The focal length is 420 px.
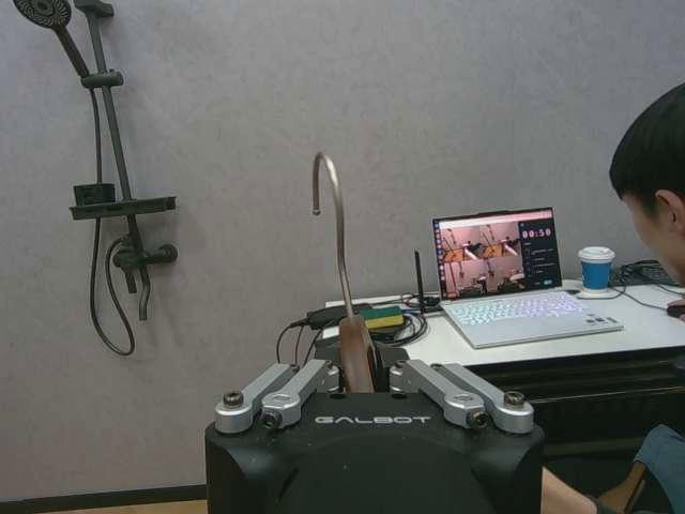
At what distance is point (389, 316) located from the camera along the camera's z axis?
105.6 cm

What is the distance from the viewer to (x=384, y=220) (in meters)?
1.33

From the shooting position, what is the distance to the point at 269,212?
4.360 feet

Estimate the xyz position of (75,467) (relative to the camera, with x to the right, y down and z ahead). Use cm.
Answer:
(-97.6, 77.4, 154.1)

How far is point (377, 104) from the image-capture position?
1.25 m

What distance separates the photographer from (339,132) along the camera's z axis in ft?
4.18

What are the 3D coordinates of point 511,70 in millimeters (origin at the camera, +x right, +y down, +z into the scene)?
(512, -561, 1231)

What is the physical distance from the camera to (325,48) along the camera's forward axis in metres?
1.22

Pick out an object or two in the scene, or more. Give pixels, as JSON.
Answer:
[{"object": "metal hook", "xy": [339, 237]}]

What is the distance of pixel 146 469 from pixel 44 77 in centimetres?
137.0

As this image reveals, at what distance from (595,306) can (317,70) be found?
3.318 feet

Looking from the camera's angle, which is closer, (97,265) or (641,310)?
(641,310)

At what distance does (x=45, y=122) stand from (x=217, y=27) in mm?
605

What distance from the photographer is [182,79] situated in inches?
48.83

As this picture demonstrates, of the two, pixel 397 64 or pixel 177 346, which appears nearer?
pixel 397 64

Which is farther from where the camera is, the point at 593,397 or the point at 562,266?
the point at 562,266

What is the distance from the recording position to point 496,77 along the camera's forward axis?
4.054 ft

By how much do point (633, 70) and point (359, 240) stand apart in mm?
955
